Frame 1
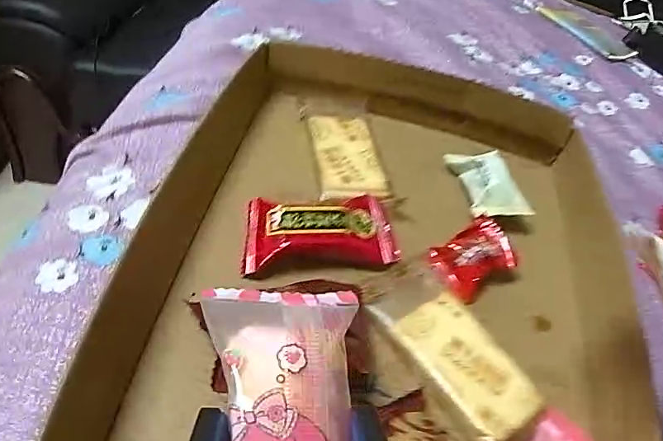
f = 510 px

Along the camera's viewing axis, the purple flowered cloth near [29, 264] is 20.6 cm out.
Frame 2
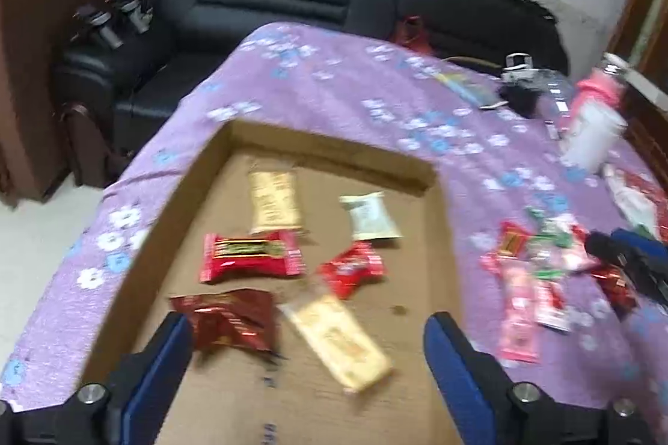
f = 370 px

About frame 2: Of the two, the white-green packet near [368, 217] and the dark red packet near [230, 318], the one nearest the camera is the dark red packet.
